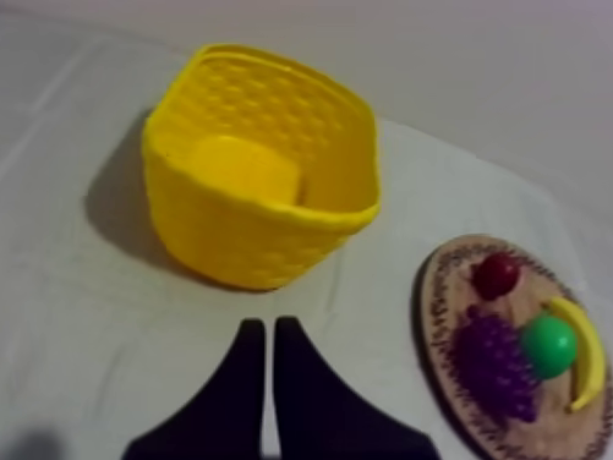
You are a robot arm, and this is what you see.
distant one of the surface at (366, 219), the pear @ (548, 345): the pear @ (548, 345)
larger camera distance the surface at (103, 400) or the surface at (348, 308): the surface at (348, 308)
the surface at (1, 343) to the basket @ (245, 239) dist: 20.2 centimeters
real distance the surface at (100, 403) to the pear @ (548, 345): 42.9 centimeters
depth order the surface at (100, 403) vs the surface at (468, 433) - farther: the surface at (468, 433)
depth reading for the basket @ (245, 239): 34.7 centimeters
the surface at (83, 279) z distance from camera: 35.4 centimeters
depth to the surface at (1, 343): 28.8 centimeters
